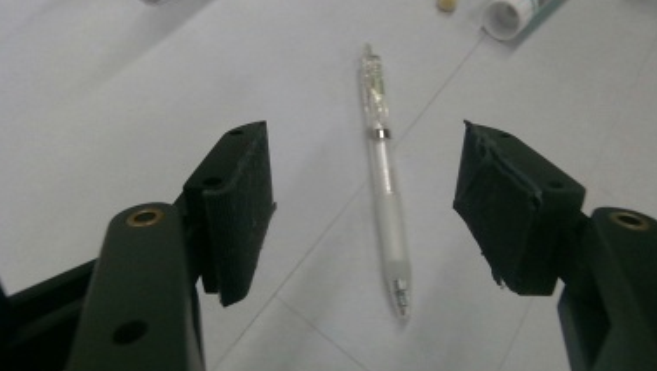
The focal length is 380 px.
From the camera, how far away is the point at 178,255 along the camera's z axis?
0.066m

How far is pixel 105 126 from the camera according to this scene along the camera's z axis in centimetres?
19.1

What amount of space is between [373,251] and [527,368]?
7.9cm

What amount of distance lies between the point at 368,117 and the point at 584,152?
12.0 cm

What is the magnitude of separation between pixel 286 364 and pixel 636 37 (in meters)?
0.296

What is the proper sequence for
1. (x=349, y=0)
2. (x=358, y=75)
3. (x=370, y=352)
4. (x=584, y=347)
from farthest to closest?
(x=349, y=0) → (x=358, y=75) → (x=370, y=352) → (x=584, y=347)

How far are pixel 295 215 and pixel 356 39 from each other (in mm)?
118

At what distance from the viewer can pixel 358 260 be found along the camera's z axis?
0.169 metres

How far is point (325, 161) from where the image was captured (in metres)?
0.190

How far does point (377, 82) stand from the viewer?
0.698 feet

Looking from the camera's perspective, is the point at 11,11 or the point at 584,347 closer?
the point at 584,347

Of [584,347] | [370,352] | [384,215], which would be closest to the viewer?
[584,347]

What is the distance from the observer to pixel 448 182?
189 mm

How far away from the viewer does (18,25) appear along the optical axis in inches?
8.46

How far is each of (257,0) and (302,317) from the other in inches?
7.48

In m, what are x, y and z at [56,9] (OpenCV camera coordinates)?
(-0.157, -0.101, 0.222)

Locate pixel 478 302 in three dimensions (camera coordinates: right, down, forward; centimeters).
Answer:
(6.6, 5.1, 16.4)

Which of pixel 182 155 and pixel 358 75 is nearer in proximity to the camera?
pixel 182 155

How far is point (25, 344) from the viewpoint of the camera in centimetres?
6.2

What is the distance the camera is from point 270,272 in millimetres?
164

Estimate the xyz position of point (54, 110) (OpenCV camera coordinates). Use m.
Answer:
(-0.137, -0.038, 0.193)

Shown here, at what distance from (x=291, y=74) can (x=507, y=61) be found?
132 millimetres

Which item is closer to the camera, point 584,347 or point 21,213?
point 584,347
